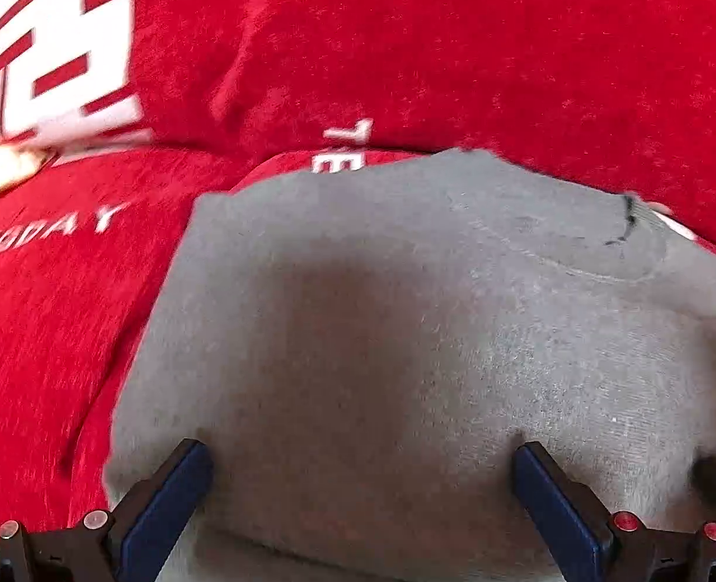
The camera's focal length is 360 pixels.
From the camera's viewpoint, is pixel (518, 266) closer in than pixel (68, 232)? Write 1 for yes and 0 for no.
1
Pixel (189, 145) vs pixel (301, 254): how much deeper into the scene is the first (m)? Digits only.
0.110
How far do you reckon pixel (529, 76) is from pixel (117, 336) (m)? Digits only.
0.280
Estimate depth: pixel (529, 76). Use m. Digits only.
0.171
